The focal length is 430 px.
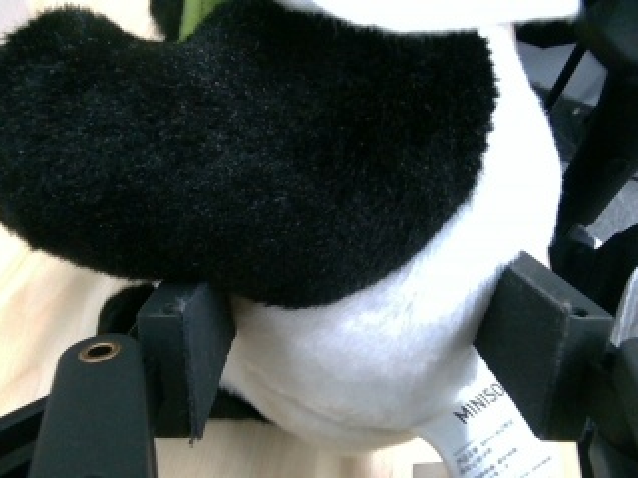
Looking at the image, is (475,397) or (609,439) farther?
(475,397)

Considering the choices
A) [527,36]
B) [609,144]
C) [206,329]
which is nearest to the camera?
[206,329]

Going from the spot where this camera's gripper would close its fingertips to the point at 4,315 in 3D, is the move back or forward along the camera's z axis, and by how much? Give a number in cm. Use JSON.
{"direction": "forward", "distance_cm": 6.9}

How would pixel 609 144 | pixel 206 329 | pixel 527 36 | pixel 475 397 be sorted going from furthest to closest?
1. pixel 527 36
2. pixel 609 144
3. pixel 475 397
4. pixel 206 329

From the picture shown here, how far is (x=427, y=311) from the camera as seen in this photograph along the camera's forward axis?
0.259ft

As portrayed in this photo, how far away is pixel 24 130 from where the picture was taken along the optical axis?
0.243 feet

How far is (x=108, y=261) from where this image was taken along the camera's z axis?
7.7 cm

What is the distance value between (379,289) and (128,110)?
56 mm

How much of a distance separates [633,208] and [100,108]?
4.973 feet

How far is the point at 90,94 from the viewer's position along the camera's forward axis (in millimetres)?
76

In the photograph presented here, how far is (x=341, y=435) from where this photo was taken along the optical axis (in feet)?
0.402

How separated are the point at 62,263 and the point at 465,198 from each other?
18.4cm

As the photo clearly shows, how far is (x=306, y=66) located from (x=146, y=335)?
0.058 meters

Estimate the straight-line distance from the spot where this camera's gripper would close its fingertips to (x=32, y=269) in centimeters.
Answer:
16.1

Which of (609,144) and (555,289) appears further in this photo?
(609,144)

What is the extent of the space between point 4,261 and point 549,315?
219 millimetres

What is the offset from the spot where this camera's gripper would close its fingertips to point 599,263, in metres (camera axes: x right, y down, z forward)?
(0.231, 0.014, 0.256)

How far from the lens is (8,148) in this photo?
7.5cm

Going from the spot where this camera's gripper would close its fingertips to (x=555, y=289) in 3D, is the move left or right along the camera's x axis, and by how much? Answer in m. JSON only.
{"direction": "right", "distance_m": 0.031}

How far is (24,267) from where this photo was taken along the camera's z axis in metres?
0.194

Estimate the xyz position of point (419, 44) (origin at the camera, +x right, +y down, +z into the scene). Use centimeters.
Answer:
(2.0, -3.9, 8.6)

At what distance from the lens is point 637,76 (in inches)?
12.72

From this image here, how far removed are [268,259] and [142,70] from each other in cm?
4.2

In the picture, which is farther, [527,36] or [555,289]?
[527,36]

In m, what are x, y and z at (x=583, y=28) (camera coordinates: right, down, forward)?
(0.215, -0.171, 0.353)

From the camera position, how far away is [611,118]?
0.404 m

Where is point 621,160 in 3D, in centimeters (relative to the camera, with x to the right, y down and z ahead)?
(30.8, -8.0, 44.2)
